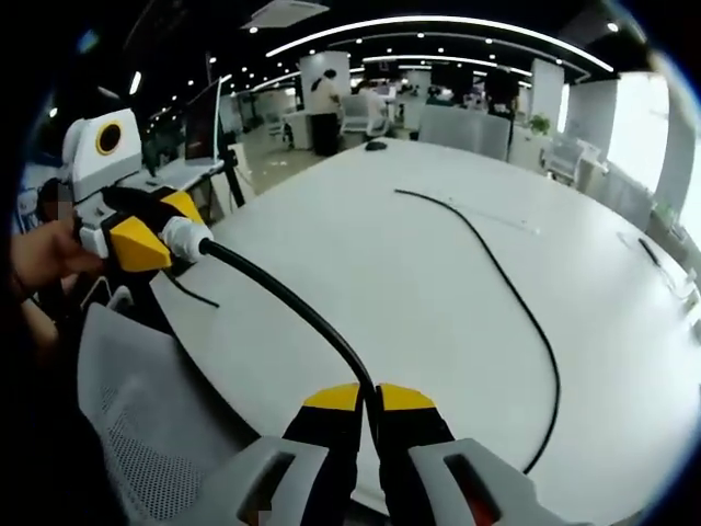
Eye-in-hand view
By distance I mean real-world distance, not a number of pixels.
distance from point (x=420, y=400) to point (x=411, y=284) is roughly 27 cm
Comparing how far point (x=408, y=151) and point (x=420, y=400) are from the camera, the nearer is point (x=420, y=400).
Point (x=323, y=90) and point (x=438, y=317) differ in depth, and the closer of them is point (x=438, y=317).
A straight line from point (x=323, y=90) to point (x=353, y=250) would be 335 cm long.
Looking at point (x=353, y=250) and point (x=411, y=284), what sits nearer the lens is point (x=411, y=284).
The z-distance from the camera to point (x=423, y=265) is 37 cm.
